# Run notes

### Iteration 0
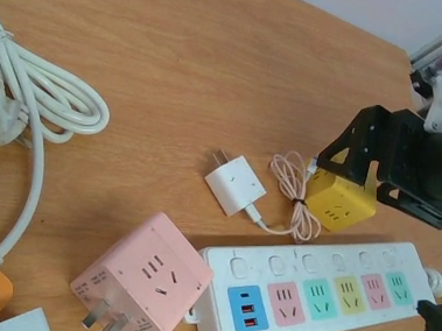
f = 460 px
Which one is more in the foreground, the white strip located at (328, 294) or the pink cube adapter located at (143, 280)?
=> The pink cube adapter.
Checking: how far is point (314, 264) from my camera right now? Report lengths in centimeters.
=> It's 41 cm away.

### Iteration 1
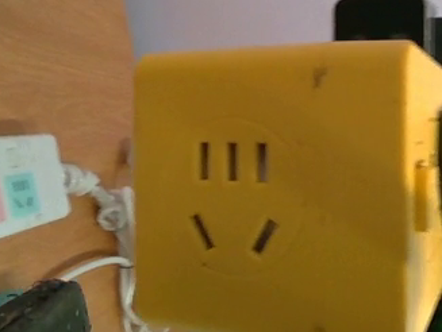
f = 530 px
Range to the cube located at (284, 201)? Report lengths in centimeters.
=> About 10 cm.

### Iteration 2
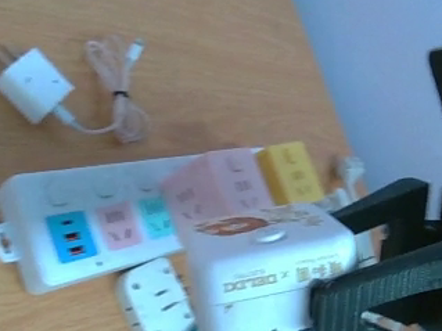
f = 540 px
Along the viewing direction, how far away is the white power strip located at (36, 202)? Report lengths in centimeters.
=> Roughly 35 cm from the viewpoint.
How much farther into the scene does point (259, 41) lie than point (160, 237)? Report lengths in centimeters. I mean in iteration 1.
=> 67 cm farther.
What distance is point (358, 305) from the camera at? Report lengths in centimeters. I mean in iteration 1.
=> Somewhere near 9 cm.
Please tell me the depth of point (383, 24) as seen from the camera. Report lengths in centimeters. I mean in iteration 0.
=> About 80 cm from the camera.
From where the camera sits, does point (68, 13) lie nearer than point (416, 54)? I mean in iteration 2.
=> yep
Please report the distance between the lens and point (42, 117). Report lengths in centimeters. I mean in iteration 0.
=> That's 34 cm.
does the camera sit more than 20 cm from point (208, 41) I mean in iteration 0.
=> yep
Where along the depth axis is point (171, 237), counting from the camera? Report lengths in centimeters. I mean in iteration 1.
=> Depth: 11 cm.
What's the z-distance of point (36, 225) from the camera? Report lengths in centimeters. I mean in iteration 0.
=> Maybe 31 cm.
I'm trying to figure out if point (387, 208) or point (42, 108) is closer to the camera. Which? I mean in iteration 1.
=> The closer one is point (387, 208).
